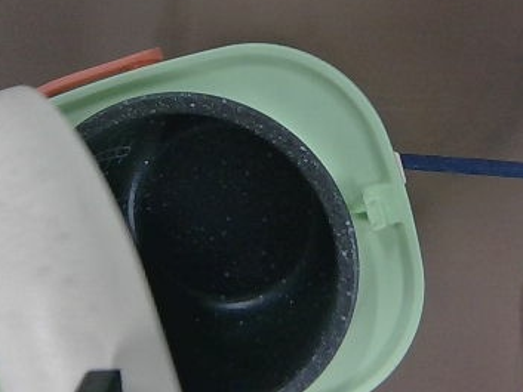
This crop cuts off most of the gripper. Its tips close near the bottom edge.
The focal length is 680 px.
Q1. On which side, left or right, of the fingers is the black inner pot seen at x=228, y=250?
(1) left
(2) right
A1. 1

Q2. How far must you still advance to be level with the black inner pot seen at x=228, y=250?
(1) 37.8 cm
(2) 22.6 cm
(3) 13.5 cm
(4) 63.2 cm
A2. 2

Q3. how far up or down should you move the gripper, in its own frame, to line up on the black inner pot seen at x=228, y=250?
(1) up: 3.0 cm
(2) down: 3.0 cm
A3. 2

